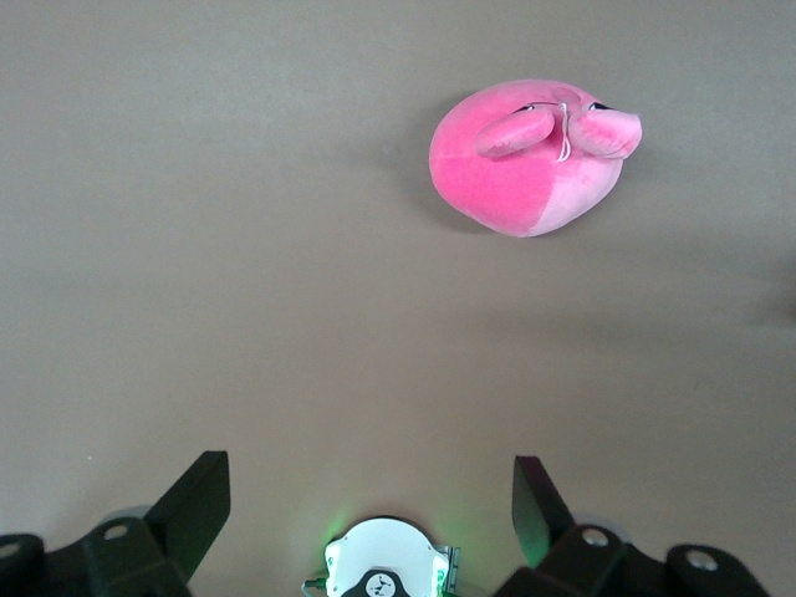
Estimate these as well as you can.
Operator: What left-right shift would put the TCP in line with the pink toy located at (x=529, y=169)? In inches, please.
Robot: right 4.6 inches
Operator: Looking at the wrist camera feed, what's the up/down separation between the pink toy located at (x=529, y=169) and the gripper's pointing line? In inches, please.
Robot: up 6.0 inches
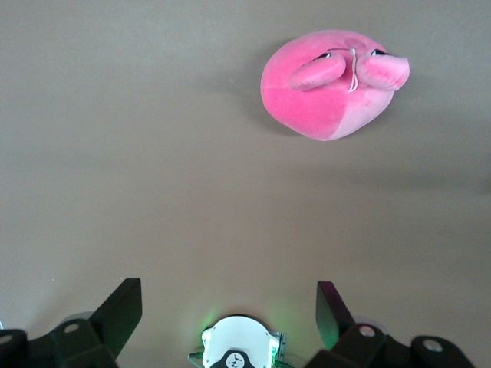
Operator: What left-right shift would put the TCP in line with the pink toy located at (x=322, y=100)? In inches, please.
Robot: right 3.9 inches
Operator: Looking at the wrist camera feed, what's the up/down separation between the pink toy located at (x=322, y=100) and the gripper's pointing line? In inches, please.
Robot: up 5.8 inches
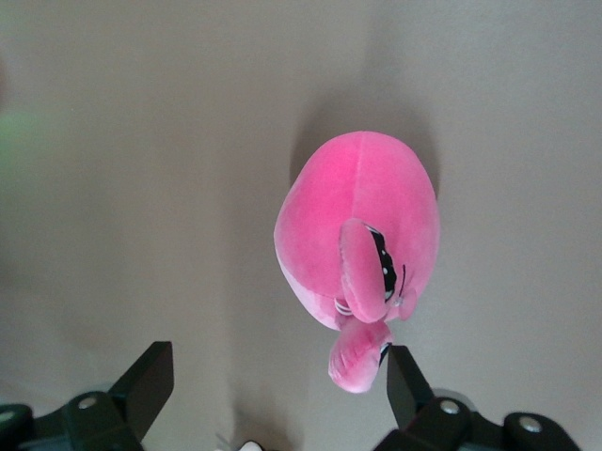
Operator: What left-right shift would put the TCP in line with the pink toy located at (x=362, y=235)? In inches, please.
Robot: right 1.8 inches
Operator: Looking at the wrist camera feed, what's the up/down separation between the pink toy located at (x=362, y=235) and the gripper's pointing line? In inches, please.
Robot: up 2.1 inches
